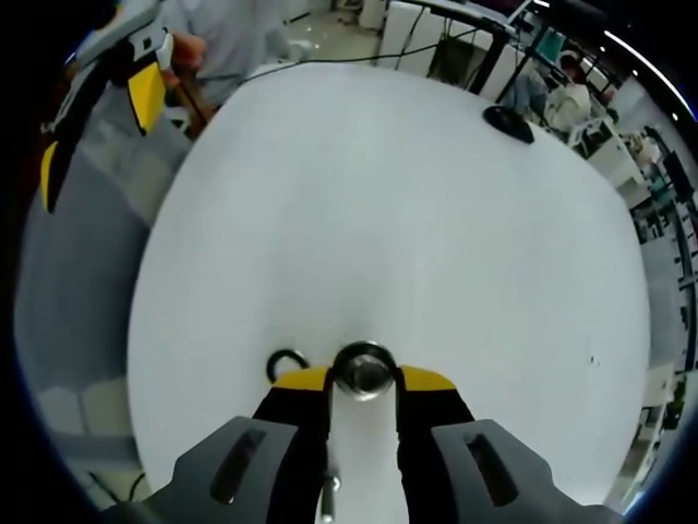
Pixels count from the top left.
**Question:** How far is the surface at (466, 273) from where the picture was taken? In inches, please.
**Answer:** It's about 7.7 inches away.

**Question:** How far is the surface at (496, 333) from where the picture was taken? In inches, please.
**Answer:** It's about 7.1 inches away.

**Question:** How far is the surface at (467, 318) from where the picture was taken? In inches, please.
**Answer:** It's about 7.2 inches away.

**Question:** How far is the surface at (363, 437) from where the picture was taken? In inches, please.
**Answer:** It's about 5.7 inches away.

